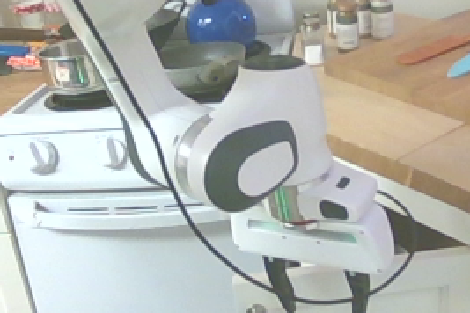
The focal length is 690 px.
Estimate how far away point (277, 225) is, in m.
0.81
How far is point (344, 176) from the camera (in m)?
0.76
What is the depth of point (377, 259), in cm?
75.9
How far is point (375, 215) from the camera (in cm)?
75.2
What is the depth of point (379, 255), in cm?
75.4
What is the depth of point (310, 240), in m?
0.79
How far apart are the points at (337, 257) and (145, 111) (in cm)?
27.3
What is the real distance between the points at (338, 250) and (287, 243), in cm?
6.7
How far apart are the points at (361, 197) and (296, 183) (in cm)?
7.1
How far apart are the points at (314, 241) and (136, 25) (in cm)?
34.5
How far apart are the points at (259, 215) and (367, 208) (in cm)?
13.9
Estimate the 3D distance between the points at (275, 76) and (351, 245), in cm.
21.7
